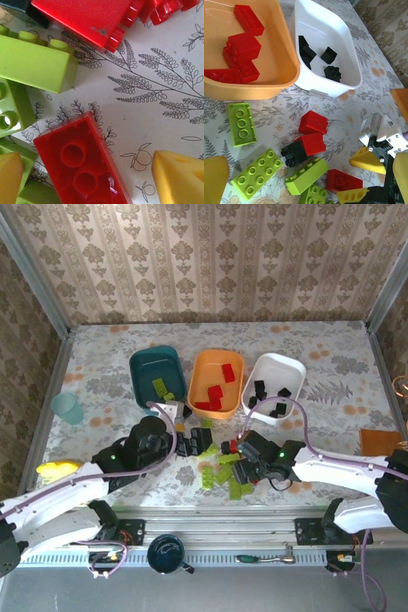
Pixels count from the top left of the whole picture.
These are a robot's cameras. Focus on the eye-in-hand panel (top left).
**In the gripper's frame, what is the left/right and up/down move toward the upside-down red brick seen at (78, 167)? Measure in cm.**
left: 0.4 centimeters, down: 0.9 centimeters

